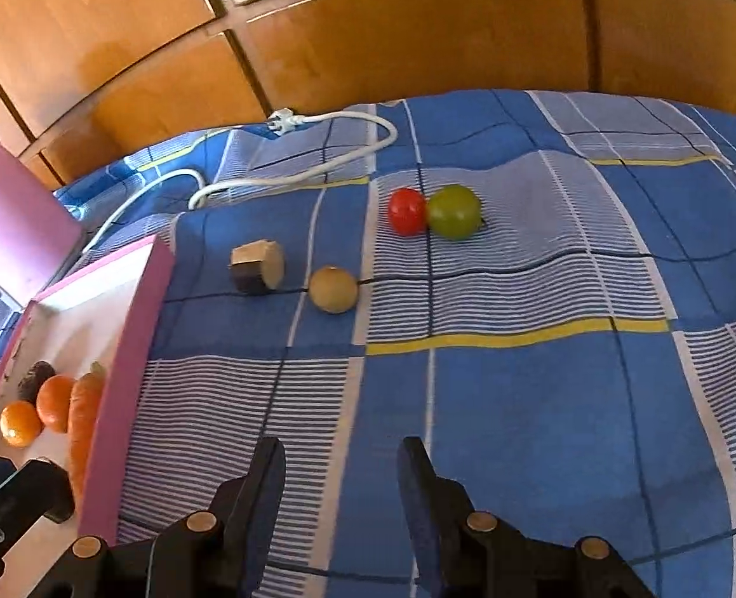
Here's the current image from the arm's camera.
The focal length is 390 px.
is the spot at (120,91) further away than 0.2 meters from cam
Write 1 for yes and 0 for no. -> 1
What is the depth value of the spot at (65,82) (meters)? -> I'd say 0.355 meters.
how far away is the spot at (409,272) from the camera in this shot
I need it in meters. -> The depth is 0.227 meters.
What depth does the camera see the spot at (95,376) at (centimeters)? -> 19.2 centimeters.
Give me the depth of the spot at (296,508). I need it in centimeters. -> About 14.6 centimeters from the camera.
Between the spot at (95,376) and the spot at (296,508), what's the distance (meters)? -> About 0.150 meters apart.
